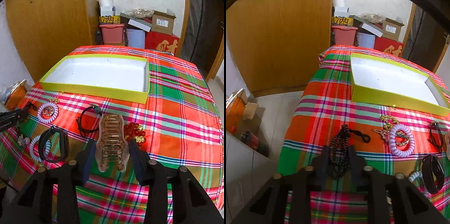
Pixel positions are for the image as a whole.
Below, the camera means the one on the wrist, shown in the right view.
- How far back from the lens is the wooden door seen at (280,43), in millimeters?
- 514mm.
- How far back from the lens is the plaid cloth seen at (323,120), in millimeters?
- 151mm.
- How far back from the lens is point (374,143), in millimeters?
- 133mm.
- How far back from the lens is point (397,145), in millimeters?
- 132mm.
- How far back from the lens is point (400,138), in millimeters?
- 135mm.
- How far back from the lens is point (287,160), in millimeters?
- 112mm.
